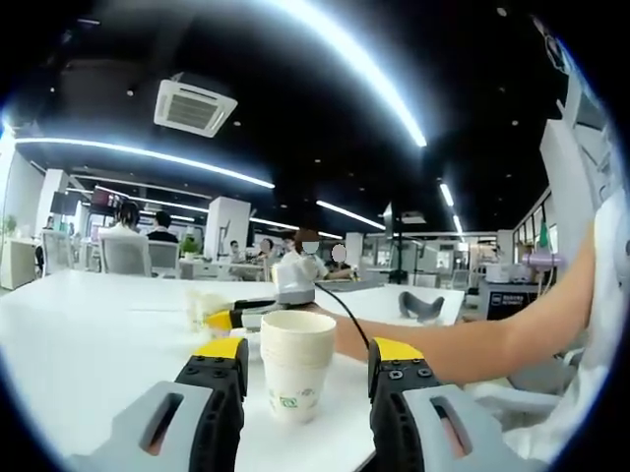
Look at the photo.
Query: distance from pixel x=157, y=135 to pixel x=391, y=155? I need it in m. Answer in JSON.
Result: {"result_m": 3.74}
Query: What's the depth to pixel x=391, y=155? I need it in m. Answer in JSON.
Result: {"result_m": 2.91}
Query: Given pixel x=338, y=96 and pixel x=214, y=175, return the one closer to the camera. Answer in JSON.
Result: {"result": "pixel x=338, y=96"}
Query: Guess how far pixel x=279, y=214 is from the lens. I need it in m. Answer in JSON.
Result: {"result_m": 5.49}
